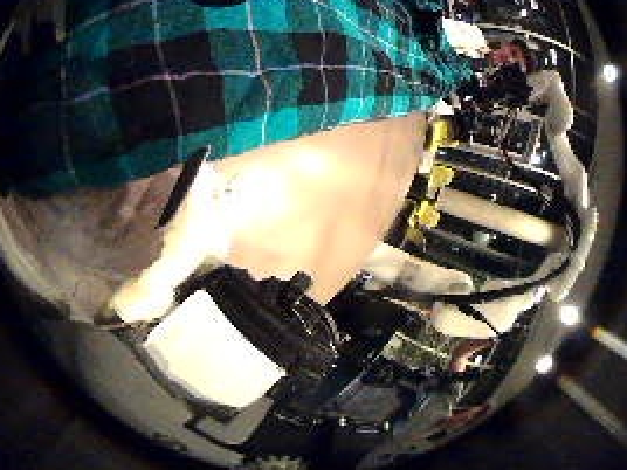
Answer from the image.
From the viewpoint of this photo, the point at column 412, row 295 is 426 millimeters away.
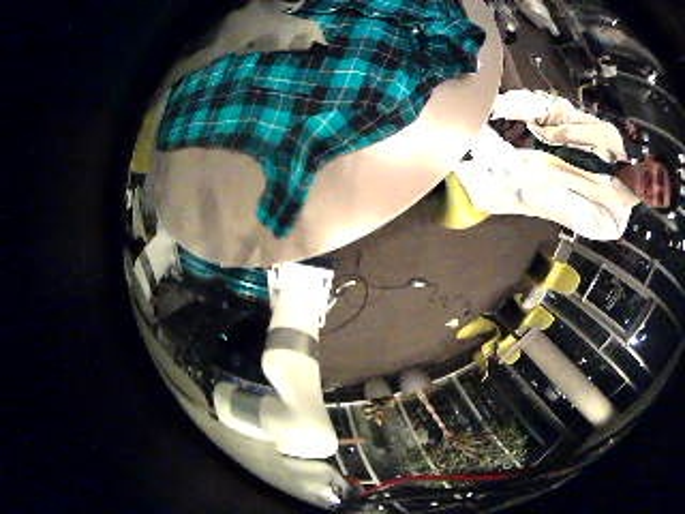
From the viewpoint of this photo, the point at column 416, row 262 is 1286 millimeters away.
